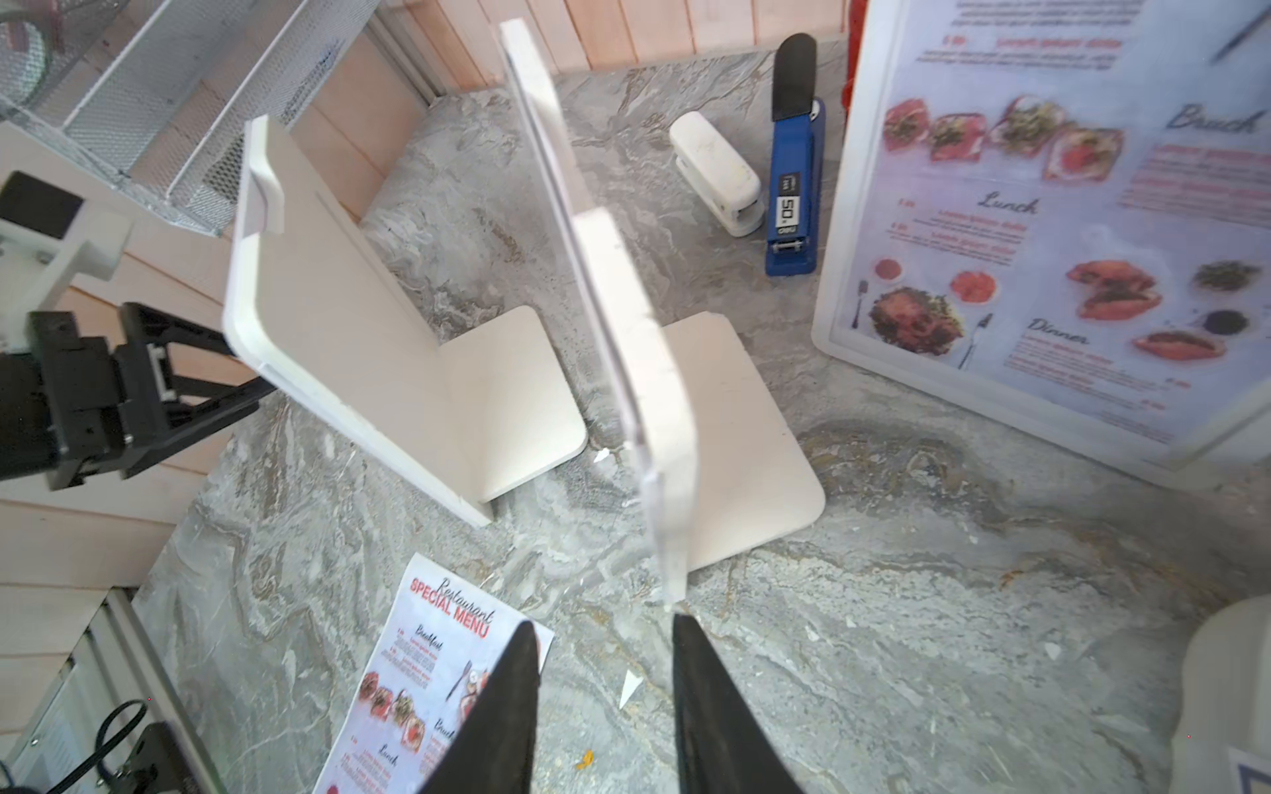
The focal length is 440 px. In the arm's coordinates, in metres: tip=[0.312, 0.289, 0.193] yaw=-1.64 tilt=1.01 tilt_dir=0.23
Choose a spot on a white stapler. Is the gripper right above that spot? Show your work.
White stapler: at (712, 167)
Where the gripper would land: (752, 641)
Offset right in the picture ≈ 0.018 m, ignoring height (the point only appears left of the landing spot because of the viewpoint)
Offset up in the picture ≈ 0.291 m
Picture right, in the arm's axes = (cos(yaw), sin(yaw)) = (cos(-1.64), sin(-1.64)) = (-0.069, -0.998)
Picture up, in the arm's axes = (-sin(yaw), cos(yaw)) = (0.998, -0.069)
Move = offset right · picture right + offset up · picture up = 0.018 · (-0.069, -0.998) + 0.291 · (0.998, -0.069) = (0.289, -0.038) m
Target = tip + move = (0.312, 0.289) + (0.289, -0.038) = (0.601, 0.251) m
Distance to move = √(0.289² + (-0.038)²) = 0.291 m
Lined up (within 0.02 m)? 0.291 ≥ 0.02, so no
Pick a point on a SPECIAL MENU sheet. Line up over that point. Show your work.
SPECIAL MENU sheet: at (447, 630)
Where the gripper would land: (752, 641)
Offset right in the picture ≈ -0.213 m
Offset up in the picture ≈ 0.004 m
Picture right, in the arm's axes = (cos(yaw), sin(yaw)) = (cos(-1.64), sin(-1.64)) = (-0.069, -0.998)
Picture up, in the arm's axes = (-sin(yaw), cos(yaw)) = (0.998, -0.069)
Move = offset right · picture right + offset up · picture up = -0.213 · (-0.069, -0.998) + 0.004 · (0.998, -0.069) = (0.019, 0.212) m
Target = tip + move = (0.312, 0.289) + (0.019, 0.212) = (0.331, 0.501) m
Distance to move = √(0.019² + 0.212²) = 0.213 m
Lined up to begin with (within 0.02 m)? 0.213 ≥ 0.02, so no
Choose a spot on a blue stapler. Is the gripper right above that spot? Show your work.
Blue stapler: at (796, 106)
Where the gripper would land: (752, 641)
Offset right in the picture ≈ 0.079 m
Offset up in the picture ≈ 0.298 m
Picture right, in the arm's axes = (cos(yaw), sin(yaw)) = (cos(-1.64), sin(-1.64)) = (-0.069, -0.998)
Picture up, in the arm's axes = (-sin(yaw), cos(yaw)) = (0.998, -0.069)
Move = offset right · picture right + offset up · picture up = 0.079 · (-0.069, -0.998) + 0.298 · (0.998, -0.069) = (0.292, -0.099) m
Target = tip + move = (0.312, 0.289) + (0.292, -0.099) = (0.604, 0.190) m
Distance to move = √(0.292² + (-0.099)²) = 0.308 m
Lined up (within 0.02 m)? 0.308 ≥ 0.02, so no
